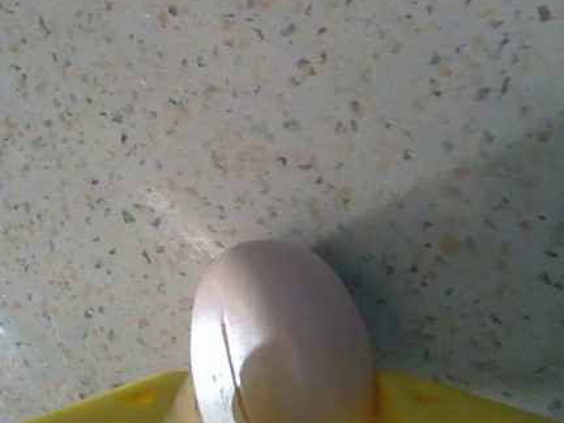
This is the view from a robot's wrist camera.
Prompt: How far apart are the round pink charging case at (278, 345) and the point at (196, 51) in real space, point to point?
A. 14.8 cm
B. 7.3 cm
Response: B.

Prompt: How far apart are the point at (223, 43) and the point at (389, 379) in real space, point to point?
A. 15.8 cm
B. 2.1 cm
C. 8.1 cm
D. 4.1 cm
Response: C.

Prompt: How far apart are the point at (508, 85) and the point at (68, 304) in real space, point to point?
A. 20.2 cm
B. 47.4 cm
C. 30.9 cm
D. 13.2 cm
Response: D.

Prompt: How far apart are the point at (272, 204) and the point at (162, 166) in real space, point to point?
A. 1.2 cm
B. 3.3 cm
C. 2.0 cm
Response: B.

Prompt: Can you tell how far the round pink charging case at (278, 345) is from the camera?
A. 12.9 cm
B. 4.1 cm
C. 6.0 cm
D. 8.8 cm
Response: D.

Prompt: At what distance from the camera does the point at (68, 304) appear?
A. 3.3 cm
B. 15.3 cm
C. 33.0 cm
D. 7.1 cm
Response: B.

